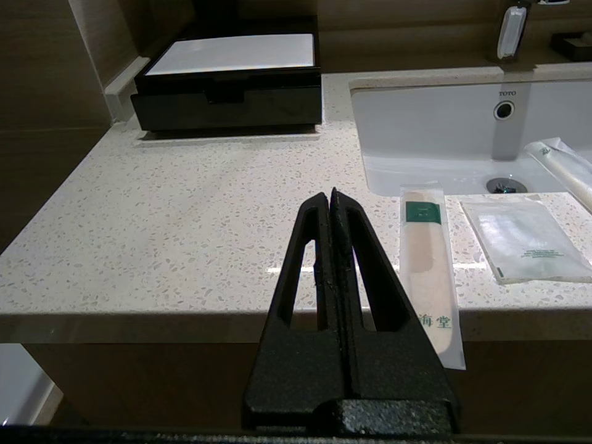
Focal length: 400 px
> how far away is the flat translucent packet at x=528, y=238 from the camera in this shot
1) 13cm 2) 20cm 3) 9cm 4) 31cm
4)
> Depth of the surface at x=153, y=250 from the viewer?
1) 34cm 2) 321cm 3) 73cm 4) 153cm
1)
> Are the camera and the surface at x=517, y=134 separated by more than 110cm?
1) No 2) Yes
1)
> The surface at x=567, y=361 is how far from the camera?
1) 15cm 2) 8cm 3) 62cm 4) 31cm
4)
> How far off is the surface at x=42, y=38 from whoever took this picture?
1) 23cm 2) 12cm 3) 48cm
3)
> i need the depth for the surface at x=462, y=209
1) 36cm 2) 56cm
1)
